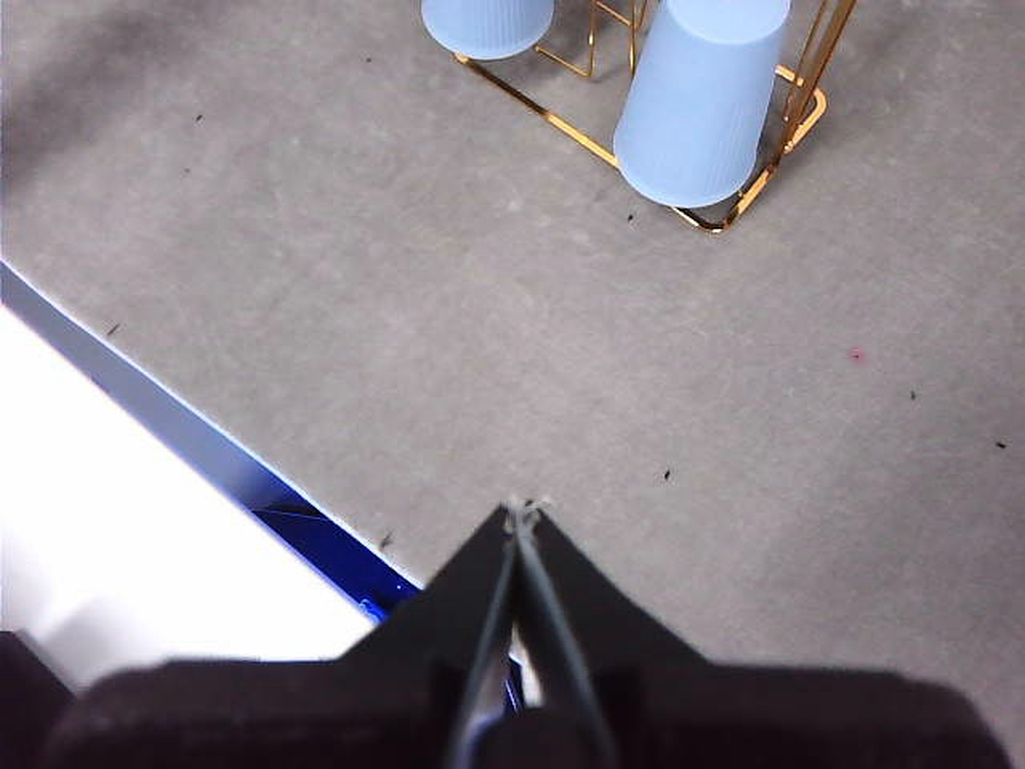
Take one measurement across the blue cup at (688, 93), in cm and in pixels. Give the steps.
Physical size ≈ 6.9 cm
Edge pixels: (634, 80), (766, 112)
Size in the image = √((766 - 634)² + (112 - 80)²) = 136 px
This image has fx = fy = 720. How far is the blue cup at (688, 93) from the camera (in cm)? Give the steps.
Distance = focal length · physical size / size in the image = 720 · 6.9 / 136 = 36.5 cm
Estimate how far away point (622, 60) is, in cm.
49.4
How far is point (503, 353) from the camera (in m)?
0.434
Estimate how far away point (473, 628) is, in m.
0.086
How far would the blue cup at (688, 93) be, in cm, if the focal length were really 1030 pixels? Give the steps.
Distance = focal length · physical size / size in the image = 1030 · 6.9 / 136 = 52.3 cm
